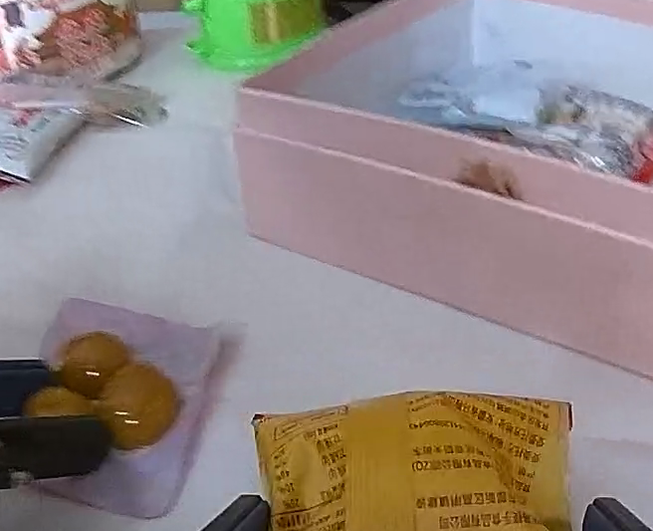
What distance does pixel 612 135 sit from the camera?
1.068 feet

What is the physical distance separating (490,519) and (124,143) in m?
0.323

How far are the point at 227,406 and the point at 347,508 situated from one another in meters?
0.113

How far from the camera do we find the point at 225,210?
12.83 inches

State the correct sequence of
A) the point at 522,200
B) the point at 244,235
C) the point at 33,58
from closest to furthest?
the point at 522,200
the point at 244,235
the point at 33,58

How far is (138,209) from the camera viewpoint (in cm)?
33.6

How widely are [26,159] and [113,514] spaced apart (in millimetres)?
224

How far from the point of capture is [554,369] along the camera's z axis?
0.232 metres

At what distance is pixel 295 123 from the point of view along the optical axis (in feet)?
0.860

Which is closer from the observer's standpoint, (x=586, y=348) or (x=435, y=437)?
(x=435, y=437)

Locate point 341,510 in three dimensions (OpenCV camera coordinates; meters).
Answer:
(0.002, 0.043, 0.127)

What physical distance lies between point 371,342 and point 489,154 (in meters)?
0.075

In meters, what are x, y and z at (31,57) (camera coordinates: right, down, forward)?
(-0.189, -0.133, 0.434)

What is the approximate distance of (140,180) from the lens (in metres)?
0.357

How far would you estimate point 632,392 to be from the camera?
21.9cm

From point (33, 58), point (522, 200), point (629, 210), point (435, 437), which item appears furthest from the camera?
point (33, 58)

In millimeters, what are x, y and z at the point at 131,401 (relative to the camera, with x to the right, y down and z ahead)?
(-60, 40, 219)

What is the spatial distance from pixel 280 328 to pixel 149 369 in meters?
0.051

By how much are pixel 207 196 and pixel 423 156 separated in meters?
0.132

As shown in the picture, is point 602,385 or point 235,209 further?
point 235,209

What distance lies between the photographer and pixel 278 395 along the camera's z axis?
0.236 meters

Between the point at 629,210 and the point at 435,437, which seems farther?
the point at 629,210

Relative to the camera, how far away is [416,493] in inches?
5.01
